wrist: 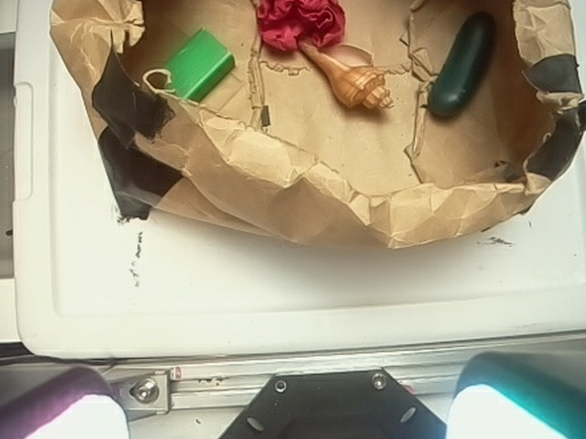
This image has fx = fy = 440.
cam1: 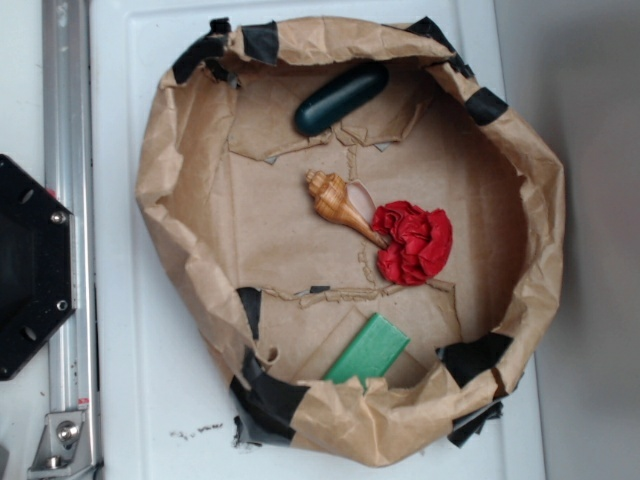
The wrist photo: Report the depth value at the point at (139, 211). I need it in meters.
0.31
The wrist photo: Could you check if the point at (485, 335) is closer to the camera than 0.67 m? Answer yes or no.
yes
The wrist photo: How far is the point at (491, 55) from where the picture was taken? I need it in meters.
0.30
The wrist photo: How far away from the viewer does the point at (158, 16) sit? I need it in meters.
0.32
